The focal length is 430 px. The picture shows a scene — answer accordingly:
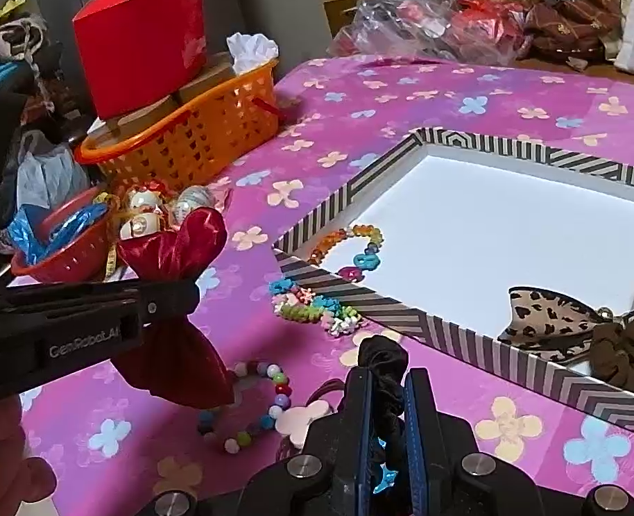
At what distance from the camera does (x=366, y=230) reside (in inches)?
14.90

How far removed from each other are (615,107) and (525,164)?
245 mm

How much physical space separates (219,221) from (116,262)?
0.29m

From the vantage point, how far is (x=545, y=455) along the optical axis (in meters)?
0.19

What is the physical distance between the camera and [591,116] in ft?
1.50

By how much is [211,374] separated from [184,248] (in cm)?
7.0

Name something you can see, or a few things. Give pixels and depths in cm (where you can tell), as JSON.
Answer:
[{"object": "pouch", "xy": [177, 336], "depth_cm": 21.7}, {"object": "black scrunchie", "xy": [383, 360], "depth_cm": 13.0}, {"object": "colourful bracelet", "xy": [351, 249]}, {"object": "striped tray", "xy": [521, 353], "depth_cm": 20.3}, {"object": "leopard bow scrunchie", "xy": [618, 329], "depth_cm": 19.5}]

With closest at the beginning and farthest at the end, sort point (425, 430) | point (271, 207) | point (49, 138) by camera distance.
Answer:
1. point (425, 430)
2. point (271, 207)
3. point (49, 138)

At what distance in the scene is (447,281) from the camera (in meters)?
0.31

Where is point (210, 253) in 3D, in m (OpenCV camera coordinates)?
(-0.058, -0.003, 0.228)

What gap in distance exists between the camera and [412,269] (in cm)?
33.2

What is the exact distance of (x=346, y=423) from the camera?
9.2cm

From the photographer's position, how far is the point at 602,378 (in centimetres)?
18.5

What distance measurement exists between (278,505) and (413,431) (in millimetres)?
37

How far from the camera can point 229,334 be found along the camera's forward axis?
34.0 centimetres

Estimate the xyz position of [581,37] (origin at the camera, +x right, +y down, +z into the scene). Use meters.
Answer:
(0.523, -0.466, 0.670)

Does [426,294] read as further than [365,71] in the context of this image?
No

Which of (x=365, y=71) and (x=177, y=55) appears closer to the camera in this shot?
(x=177, y=55)
